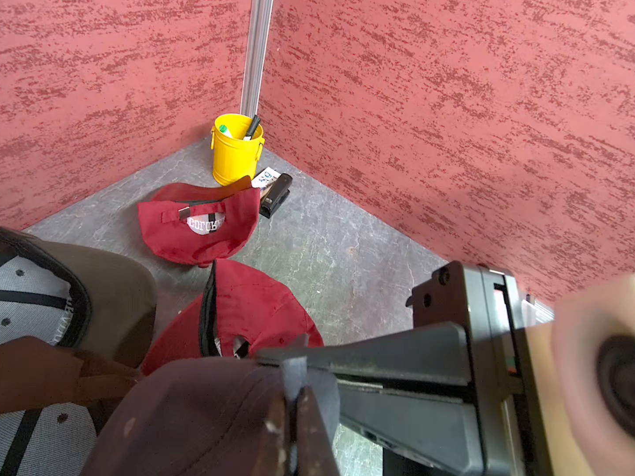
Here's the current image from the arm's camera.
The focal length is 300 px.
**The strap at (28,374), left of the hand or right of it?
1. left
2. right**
1

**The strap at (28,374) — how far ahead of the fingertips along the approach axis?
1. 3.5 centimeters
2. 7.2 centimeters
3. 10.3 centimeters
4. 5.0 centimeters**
3

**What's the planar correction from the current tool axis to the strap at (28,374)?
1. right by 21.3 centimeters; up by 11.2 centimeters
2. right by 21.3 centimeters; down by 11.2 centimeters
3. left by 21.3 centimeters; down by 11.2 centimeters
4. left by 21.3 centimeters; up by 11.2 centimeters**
3

